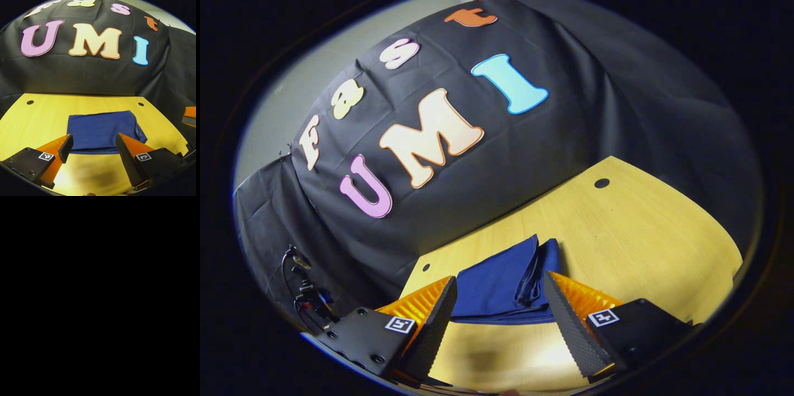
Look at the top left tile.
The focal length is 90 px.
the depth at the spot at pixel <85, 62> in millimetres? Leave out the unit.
492
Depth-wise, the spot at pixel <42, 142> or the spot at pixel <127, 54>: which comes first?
spot at pixel <42, 142>
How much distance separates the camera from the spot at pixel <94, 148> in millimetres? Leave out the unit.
279
